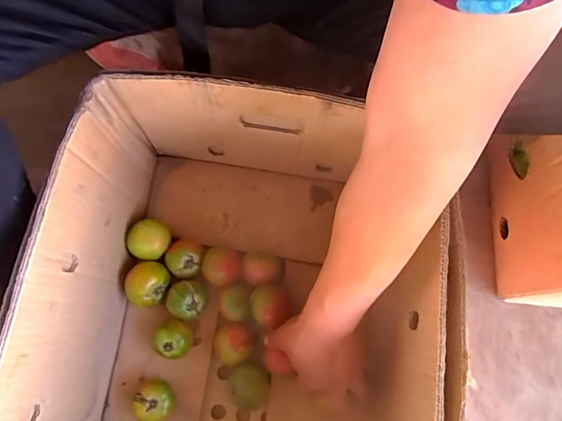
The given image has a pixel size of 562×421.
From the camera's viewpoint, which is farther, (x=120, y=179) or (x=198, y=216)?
(x=198, y=216)

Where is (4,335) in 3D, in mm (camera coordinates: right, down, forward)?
(-224, 101, 345)

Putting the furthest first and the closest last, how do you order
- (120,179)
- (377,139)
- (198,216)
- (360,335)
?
(198,216), (120,179), (360,335), (377,139)

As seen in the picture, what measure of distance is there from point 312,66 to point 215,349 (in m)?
0.380

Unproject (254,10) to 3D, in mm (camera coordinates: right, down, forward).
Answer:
(-23, -175, 377)

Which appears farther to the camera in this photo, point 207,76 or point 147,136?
point 147,136

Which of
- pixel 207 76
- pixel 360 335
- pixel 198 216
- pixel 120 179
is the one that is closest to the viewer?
pixel 207 76

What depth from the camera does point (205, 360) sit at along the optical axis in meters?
0.544

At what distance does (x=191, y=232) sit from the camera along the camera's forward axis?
0.557 metres

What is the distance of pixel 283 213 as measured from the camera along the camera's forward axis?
1.900ft

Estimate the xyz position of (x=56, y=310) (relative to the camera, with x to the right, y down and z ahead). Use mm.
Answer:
(-216, 96, 411)

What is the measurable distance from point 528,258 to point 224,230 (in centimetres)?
36.3

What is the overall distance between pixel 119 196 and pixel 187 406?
0.272 metres

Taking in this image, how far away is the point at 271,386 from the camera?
20.72 inches

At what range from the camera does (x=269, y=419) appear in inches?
20.65

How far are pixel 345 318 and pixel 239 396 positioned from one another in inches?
8.45

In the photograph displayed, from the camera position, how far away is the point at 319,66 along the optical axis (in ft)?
1.805

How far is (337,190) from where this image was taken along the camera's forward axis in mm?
587

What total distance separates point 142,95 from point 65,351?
0.272 meters

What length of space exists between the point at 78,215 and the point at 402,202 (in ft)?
1.044

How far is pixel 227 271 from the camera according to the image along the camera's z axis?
531mm

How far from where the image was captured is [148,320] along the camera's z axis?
1.847ft

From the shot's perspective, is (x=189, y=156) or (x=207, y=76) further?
(x=189, y=156)
